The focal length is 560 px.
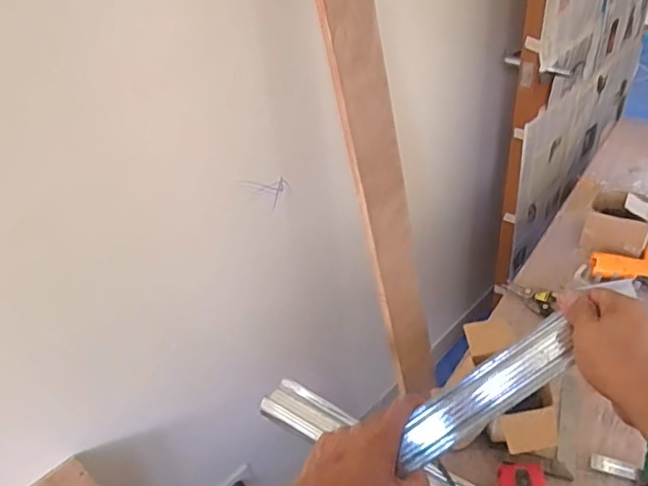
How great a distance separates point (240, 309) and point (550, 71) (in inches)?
32.47

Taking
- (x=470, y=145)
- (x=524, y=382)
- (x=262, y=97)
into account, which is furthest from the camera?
(x=470, y=145)

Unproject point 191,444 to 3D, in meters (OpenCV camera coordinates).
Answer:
(-0.253, 0.390, 1.090)

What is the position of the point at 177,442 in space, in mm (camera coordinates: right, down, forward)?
(-275, 380, 1074)

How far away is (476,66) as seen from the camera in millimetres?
1326

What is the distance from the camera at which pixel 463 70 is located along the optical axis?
1.305 m

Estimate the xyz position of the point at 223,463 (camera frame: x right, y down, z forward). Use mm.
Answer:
(-200, 449, 1137)

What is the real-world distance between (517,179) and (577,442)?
0.710 metres

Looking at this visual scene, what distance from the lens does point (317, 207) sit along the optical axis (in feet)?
3.558

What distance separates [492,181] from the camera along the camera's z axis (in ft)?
5.160

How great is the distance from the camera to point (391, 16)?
3.744 ft

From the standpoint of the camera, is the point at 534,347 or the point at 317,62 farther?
the point at 317,62

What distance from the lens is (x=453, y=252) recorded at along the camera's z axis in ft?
5.233

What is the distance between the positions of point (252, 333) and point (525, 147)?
76.4cm

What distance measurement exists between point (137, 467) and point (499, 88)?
118.1 cm

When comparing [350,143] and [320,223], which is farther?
[320,223]

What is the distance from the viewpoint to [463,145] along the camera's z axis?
1.423m

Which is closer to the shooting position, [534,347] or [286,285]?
[534,347]

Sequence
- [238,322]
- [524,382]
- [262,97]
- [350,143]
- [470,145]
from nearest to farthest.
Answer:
[524,382] < [350,143] < [262,97] < [238,322] < [470,145]

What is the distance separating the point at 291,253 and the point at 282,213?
0.092 m

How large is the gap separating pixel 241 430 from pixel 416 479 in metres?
0.699

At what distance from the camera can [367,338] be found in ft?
4.114

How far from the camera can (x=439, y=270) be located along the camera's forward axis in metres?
1.588
